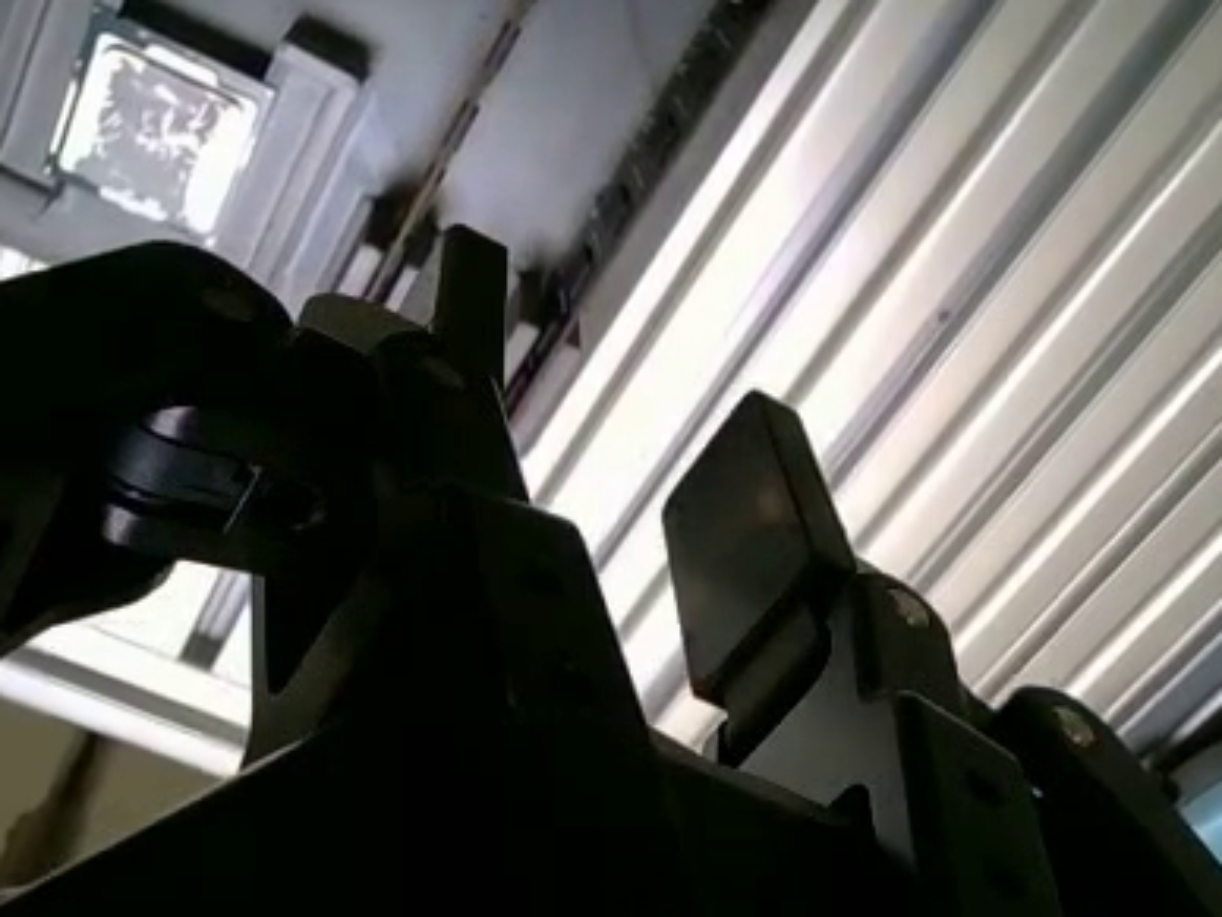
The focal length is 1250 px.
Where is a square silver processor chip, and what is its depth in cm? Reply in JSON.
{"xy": [159, 130], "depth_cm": 24.7}
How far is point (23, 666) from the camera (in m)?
0.345
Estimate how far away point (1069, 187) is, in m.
0.275
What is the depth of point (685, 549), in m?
0.151
